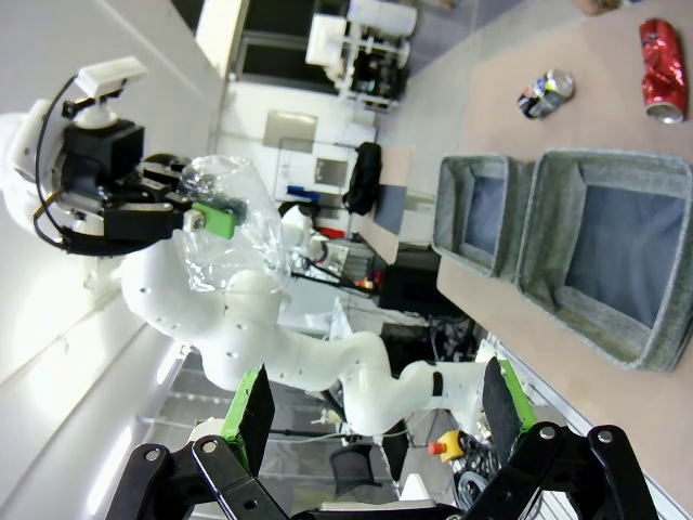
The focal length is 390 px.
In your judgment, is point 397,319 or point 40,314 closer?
point 40,314

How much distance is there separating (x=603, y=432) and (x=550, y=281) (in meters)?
0.521

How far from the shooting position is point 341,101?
545.4 centimetres

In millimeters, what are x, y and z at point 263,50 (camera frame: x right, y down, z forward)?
(-1172, -3110, 5043)

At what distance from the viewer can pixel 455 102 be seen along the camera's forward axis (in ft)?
10.277

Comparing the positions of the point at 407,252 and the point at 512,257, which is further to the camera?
the point at 407,252

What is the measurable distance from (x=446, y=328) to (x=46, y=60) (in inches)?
124.64

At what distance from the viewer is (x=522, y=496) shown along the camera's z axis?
0.260ft

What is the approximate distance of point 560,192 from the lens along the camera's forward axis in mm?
538

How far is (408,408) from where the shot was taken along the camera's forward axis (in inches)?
31.82

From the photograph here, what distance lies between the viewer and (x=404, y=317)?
317.7 cm

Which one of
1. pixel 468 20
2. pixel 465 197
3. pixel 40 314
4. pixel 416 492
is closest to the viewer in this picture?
pixel 465 197

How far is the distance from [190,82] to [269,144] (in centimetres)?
167.3

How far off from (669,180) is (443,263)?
704 millimetres

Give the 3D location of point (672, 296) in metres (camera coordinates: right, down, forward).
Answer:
(0.304, 0.026, 0.280)

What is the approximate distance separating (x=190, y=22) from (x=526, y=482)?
5.160 m

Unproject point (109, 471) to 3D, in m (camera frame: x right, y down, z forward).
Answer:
(-1.965, 1.698, 2.601)

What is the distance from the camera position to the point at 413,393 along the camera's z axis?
80.7 cm

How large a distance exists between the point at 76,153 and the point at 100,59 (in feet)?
8.839

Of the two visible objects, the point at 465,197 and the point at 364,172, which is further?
the point at 364,172

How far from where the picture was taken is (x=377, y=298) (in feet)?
6.663

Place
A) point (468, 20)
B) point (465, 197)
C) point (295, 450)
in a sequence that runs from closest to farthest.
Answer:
point (465, 197) → point (468, 20) → point (295, 450)

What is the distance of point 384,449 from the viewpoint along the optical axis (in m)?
2.574
